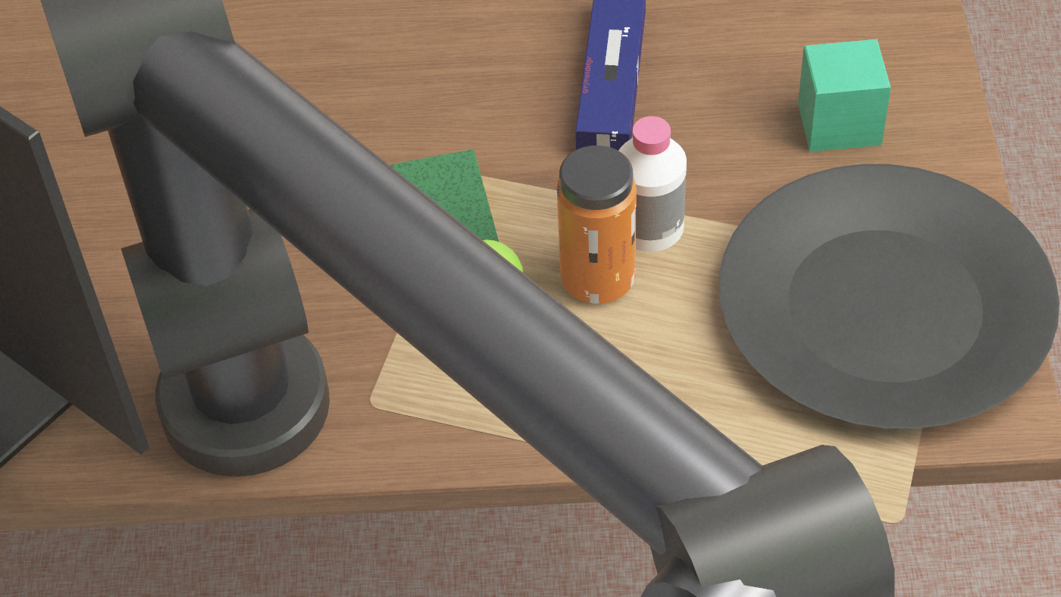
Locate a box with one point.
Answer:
(611, 73)

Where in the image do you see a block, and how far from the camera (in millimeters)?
(843, 95), 1619 millimeters

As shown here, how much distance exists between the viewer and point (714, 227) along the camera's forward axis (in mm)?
1624

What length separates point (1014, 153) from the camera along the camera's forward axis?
9.081 ft

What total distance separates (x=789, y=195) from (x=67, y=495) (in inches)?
24.89

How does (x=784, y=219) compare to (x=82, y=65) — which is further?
(x=784, y=219)

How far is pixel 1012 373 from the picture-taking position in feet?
4.915

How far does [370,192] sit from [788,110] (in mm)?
619

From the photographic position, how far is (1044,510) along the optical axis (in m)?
2.403

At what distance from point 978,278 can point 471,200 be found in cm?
42.1

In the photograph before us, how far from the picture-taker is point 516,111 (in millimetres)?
1716

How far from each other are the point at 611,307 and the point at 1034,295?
339 mm

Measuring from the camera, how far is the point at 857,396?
149.9 cm

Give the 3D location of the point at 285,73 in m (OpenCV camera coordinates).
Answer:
(-0.222, -0.204, 1.756)

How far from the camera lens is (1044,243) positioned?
2664 mm

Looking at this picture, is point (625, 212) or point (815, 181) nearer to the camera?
point (625, 212)

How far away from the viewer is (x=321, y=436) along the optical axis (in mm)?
1510

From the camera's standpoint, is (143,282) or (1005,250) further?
(1005,250)

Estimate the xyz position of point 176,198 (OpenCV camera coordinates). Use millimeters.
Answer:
(-241, -68, 1317)
